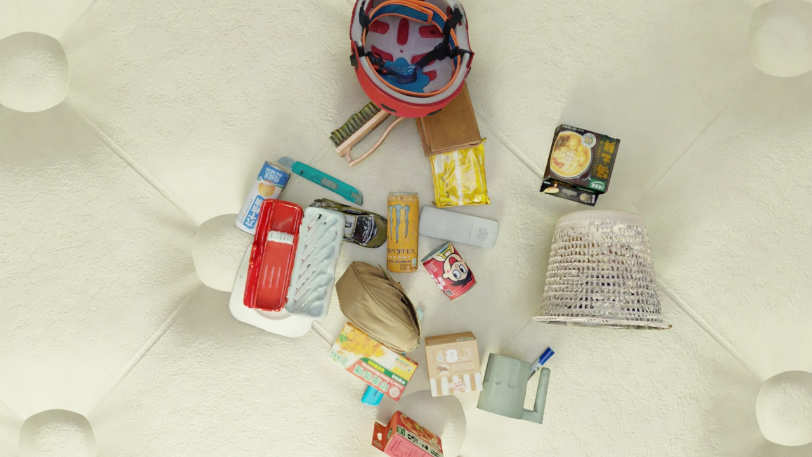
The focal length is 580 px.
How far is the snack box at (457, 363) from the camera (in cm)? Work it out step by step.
Edge pixels: (449, 334), (457, 393)
True span ≈ 11.1 cm
Apparent span = √((457 - 449)² + (393 - 334)²) = 60 px
Distance = focal length · true span / apparent span = 580 · 11.1 / 60 = 107.3 cm
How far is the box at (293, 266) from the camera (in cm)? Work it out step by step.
Edge pixels: (296, 203), (276, 312)
True span ≈ 19.7 cm
Apparent span = √((296 - 276)² + (312 - 203)²) = 111 px
Distance = focal length · true span / apparent span = 580 · 19.7 / 111 = 102.9 cm
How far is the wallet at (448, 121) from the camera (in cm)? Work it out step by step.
Edge pixels: (464, 82), (480, 142)
True span ≈ 11.3 cm
Apparent span = √((480 - 464)² + (142 - 82)²) = 62 px
Distance = focal length · true span / apparent span = 580 · 11.3 / 62 = 105.7 cm
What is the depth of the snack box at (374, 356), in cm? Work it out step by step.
Edge pixels: (335, 341), (406, 384)
True span ≈ 15.5 cm
Apparent span = √((406 - 335)² + (384 - 341)²) = 83 px
Distance = focal length · true span / apparent span = 580 · 15.5 / 83 = 108.3 cm
